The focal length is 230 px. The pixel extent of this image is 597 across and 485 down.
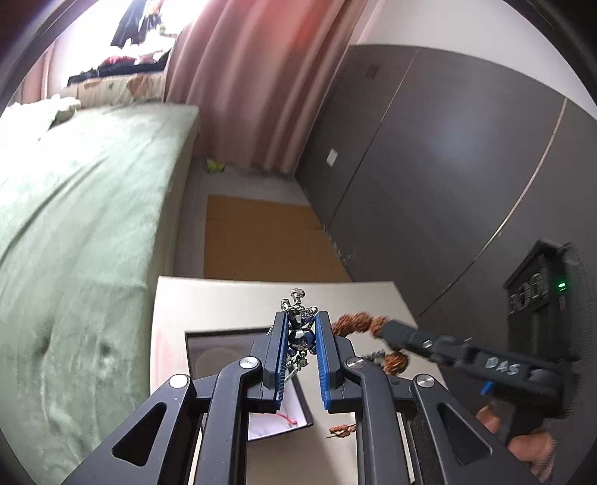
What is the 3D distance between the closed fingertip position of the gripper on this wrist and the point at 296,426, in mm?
132

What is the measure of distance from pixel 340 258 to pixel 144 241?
39.63 inches

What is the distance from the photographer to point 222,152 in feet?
4.555

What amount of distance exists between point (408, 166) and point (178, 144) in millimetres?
870

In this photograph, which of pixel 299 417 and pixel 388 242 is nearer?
pixel 299 417

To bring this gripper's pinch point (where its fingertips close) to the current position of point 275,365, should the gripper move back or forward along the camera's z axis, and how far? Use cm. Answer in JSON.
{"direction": "back", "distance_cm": 5.4}

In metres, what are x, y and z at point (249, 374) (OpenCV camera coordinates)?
(-0.018, 0.040, 0.072)

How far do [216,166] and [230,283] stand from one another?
4.506 ft

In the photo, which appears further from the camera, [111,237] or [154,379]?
[111,237]

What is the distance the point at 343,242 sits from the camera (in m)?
1.194

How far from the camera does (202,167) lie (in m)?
1.434

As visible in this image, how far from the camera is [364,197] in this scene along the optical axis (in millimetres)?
1050

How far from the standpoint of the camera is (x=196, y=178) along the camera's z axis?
1312 millimetres

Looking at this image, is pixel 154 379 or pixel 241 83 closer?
pixel 154 379

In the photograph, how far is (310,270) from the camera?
107.6cm

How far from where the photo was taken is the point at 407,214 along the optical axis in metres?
0.819

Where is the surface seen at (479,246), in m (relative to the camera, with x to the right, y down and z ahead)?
(0.547, -0.041, 0.546)

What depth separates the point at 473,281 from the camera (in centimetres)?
56.2

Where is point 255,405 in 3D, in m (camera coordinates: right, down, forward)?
(-0.015, 0.049, 0.065)

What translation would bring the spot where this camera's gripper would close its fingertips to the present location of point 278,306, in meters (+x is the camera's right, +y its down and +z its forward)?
(-0.032, 0.034, 0.204)

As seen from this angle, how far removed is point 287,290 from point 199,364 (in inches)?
7.38

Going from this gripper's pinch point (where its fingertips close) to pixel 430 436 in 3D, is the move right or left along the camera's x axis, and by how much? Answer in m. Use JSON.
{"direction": "right", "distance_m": 0.036}

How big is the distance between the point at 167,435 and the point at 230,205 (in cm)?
129.7

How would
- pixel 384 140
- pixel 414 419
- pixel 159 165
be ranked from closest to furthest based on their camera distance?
pixel 414 419
pixel 159 165
pixel 384 140

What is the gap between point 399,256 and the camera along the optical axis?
856 millimetres

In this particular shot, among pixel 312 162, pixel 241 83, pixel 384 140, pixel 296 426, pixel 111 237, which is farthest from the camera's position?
pixel 312 162

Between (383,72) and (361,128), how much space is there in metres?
0.370
